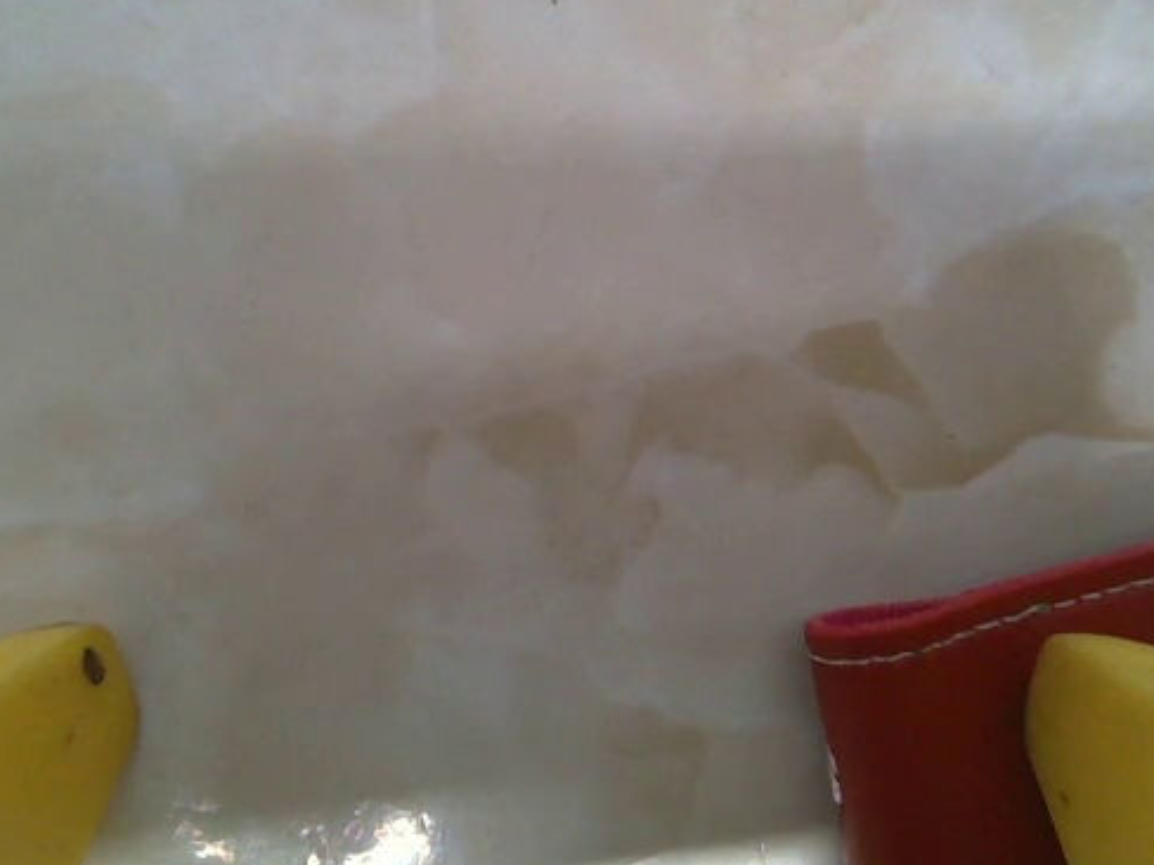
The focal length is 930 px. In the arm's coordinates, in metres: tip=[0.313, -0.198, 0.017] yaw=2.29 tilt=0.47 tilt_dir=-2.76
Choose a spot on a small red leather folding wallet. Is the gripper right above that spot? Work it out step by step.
Small red leather folding wallet: pixel (921, 684)
Going straight down, the gripper lands at: (565, 656)
Gap right in the picture ≈ 0.035 m
Gap up in the picture ≈ -0.001 m
Picture right, in the arm's axes = (cos(yaw), sin(yaw)) = (cos(2.29), sin(2.29)) = (-0.659, 0.752)
Picture up, in the arm's axes = (-sin(yaw), cos(yaw)) = (-0.752, -0.659)
Move = gap right * picture right + gap up * picture up = 0.035 * (-0.659, 0.752) + (-0.001) * (-0.752, -0.659) = (-0.022, 0.027) m
Target = tip + move = (0.313, -0.198) + (-0.022, 0.027) = (0.291, -0.171) m
Distance to move = sqrt((-0.022)^2 + 0.027^2) = 0.035 m
Lined up (within 0.02 m)? 0.035 >= 0.02, so no
